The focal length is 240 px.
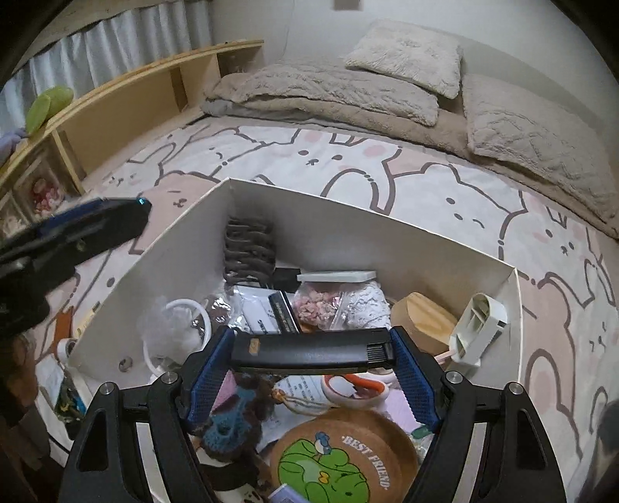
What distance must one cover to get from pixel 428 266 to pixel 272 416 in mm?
183

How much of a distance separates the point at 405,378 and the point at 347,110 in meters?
0.696

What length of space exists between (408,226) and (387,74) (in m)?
0.709

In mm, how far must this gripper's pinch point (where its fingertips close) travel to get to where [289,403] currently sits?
80

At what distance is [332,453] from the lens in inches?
4.76

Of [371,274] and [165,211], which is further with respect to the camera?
[165,211]

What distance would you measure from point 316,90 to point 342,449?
2.586 ft

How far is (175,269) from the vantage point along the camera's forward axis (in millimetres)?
216

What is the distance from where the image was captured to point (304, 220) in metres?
0.231

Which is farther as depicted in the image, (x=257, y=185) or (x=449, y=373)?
(x=257, y=185)

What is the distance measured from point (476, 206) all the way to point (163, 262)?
1.672 ft

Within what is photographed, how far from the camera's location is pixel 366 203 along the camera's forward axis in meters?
0.381

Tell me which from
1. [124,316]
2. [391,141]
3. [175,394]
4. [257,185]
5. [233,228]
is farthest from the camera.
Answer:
[391,141]

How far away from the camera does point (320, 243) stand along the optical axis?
0.792ft

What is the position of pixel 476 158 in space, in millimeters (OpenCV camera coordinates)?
(451, -297, 493)

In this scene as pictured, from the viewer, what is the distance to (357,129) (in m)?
0.585

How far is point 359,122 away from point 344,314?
22.92 inches

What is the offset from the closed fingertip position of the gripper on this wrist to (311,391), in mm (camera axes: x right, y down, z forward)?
(-2, 60, 38)

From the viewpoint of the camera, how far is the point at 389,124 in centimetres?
54.8

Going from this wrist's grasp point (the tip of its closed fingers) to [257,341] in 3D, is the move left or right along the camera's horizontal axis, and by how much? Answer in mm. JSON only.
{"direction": "left", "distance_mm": 27}

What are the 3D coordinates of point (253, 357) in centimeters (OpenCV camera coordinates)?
(-2.6, 4.1, 10.1)

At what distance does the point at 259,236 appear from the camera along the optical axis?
25.1cm

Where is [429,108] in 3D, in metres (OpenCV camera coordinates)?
(0.337, -0.451, 0.513)

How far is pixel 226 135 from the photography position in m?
0.597

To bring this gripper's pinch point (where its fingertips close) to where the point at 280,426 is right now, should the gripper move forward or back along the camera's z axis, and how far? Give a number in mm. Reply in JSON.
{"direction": "forward", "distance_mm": 20}

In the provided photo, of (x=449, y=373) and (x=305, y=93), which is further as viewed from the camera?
(x=305, y=93)

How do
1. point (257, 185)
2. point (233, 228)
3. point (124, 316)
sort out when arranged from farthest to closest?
point (233, 228) > point (257, 185) > point (124, 316)
